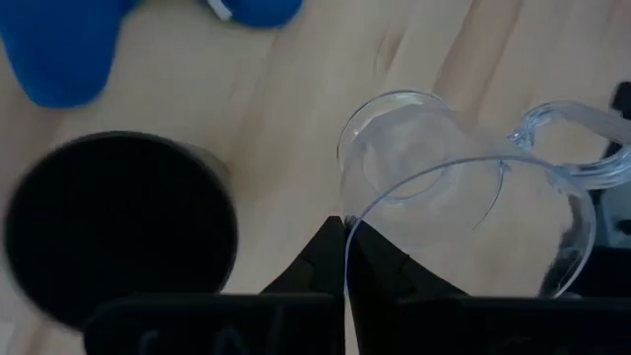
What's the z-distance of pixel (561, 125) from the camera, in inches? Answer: 12
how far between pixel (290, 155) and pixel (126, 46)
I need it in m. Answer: 0.14
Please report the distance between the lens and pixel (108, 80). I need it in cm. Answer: 22
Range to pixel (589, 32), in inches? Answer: 11
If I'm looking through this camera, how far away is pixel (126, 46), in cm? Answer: 22
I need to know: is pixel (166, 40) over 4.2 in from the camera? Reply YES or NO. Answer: YES
